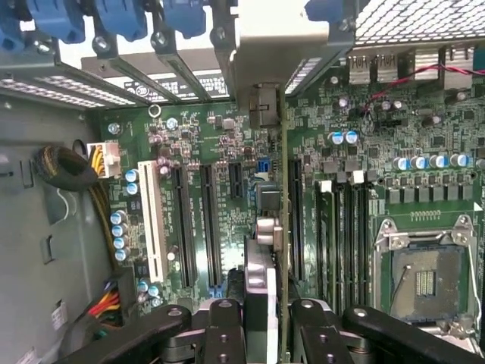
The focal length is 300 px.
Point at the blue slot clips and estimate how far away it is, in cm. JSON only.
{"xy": [122, 18], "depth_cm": 8.8}
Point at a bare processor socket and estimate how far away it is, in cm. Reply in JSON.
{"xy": [424, 277], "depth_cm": 22.1}
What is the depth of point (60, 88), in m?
0.137
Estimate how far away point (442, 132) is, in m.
0.208
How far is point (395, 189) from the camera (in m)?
0.207
